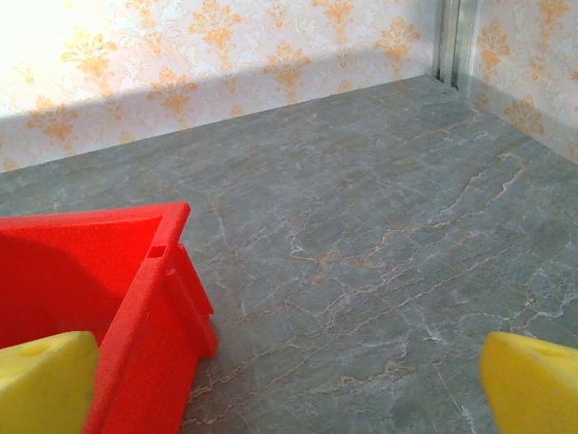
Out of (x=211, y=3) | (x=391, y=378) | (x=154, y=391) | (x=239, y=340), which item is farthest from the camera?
(x=211, y=3)

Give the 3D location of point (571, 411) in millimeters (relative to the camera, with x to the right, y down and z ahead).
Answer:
(49, 34, 67)

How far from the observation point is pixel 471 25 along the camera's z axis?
43.7cm

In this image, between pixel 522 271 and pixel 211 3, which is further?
pixel 211 3

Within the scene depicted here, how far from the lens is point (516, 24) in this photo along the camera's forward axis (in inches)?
14.90

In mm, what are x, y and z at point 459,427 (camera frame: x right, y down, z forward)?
(72, 89, 161)

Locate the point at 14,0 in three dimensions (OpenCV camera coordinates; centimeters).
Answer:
(-27.3, -21.5, 36.9)

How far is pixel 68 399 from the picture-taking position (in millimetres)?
83

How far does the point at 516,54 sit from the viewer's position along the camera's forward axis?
389mm

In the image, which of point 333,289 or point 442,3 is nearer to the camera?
point 333,289

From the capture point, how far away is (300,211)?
0.956ft

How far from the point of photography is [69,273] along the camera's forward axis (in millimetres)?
204

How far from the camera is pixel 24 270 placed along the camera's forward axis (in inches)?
8.00

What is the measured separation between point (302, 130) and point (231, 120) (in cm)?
9.9

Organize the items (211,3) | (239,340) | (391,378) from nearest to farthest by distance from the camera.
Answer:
1. (391,378)
2. (239,340)
3. (211,3)

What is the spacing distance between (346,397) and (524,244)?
147 millimetres

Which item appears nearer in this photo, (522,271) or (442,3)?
(522,271)

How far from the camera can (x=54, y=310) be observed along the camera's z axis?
223 millimetres

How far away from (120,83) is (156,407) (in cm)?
38.7

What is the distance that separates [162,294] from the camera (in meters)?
0.159

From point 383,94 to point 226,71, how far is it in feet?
0.613

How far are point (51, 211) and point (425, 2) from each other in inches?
18.49
